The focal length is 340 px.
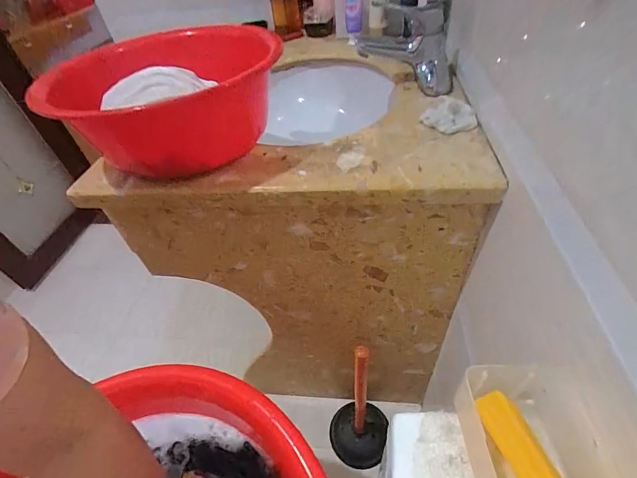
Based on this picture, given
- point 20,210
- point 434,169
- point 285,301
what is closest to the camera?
point 434,169

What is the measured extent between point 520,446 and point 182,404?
1.525 ft

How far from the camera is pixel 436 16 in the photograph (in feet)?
1.69

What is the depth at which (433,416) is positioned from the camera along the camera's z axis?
294 millimetres

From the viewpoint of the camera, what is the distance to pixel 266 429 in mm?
445

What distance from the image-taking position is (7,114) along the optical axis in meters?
1.28

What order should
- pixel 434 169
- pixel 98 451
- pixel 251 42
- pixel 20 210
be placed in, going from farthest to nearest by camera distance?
pixel 20 210 → pixel 251 42 → pixel 434 169 → pixel 98 451

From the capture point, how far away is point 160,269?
2.013 feet

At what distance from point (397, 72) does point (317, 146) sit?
0.959 feet

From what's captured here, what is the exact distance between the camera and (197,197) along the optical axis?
0.45 m

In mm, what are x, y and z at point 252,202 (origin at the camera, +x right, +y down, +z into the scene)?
(-89, -49, 454)

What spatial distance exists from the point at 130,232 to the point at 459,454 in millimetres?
526

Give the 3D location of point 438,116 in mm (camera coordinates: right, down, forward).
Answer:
(167, -171, 472)

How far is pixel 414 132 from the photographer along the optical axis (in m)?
0.47

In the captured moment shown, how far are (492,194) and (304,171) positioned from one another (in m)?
0.23

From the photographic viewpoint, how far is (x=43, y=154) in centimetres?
138.9

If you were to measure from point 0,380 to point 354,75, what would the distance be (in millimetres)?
787

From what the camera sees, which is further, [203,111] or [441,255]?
[441,255]

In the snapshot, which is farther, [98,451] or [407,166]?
[407,166]

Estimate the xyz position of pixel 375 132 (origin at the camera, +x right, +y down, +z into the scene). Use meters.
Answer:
(0.085, -0.157, 0.498)

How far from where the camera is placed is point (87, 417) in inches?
12.25

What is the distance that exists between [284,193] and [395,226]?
0.541 feet
